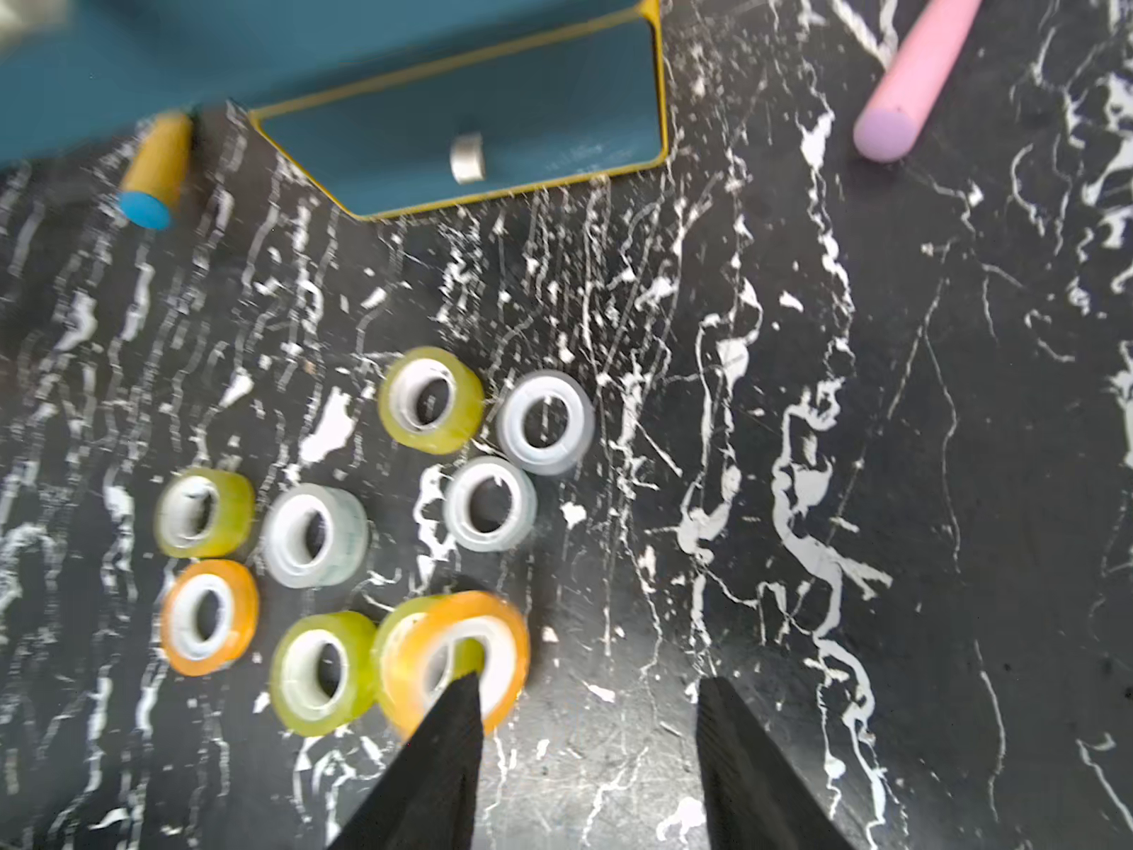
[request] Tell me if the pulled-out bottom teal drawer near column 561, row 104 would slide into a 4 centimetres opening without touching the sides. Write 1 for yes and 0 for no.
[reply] 0
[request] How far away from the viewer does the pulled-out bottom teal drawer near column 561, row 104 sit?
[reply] 21.3 centimetres
